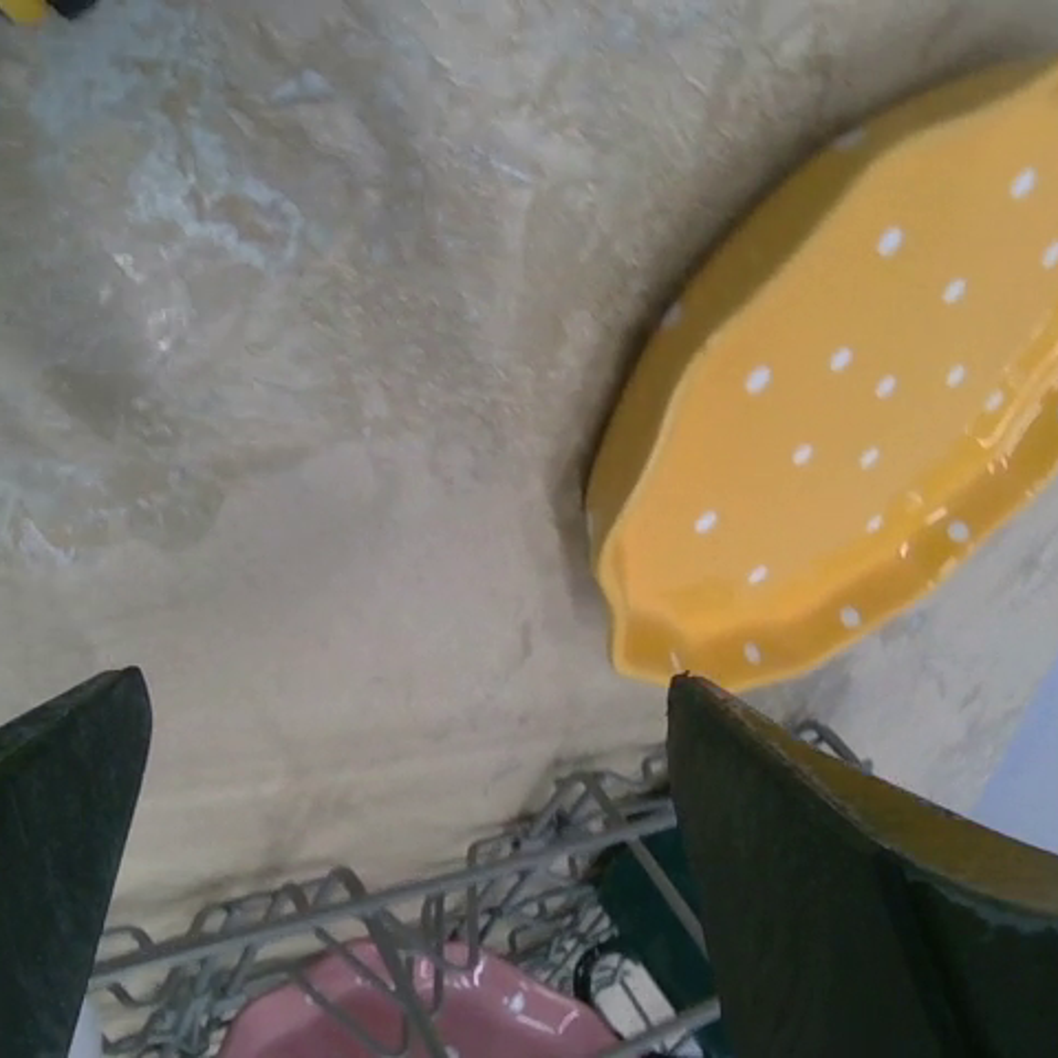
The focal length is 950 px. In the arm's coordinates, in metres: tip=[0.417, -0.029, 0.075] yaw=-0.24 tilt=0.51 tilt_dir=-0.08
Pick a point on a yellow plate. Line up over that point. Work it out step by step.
Yellow plate: pixel (909, 325)
Where the gripper would land: (262, 465)
Gap right in the image ≈ 0.168 m
Gap up in the image ≈ -0.007 m (as if seen from straight overhead; perspective puts the point's pixel above the landing spot)
Image right, in the arm's axes = (cos(yaw), sin(yaw)) = (cos(-0.24), sin(-0.24)) = (0.971, -0.238)
Image up, in the arm's axes = (-sin(yaw), cos(yaw)) = (0.238, 0.971)
Move = gap right × image right + gap up × image up = 0.168 × (0.971, -0.238) + (-0.007) × (0.238, 0.971) = (0.161, -0.047) m
New position = tip + move = (0.417, -0.029) + (0.161, -0.047) = (0.578, -0.076) m
Length of the move = √(0.161² + (-0.047)²) = 0.168 m
Lined up already (within 0.02 m)? 0.168 ≥ 0.02, so no
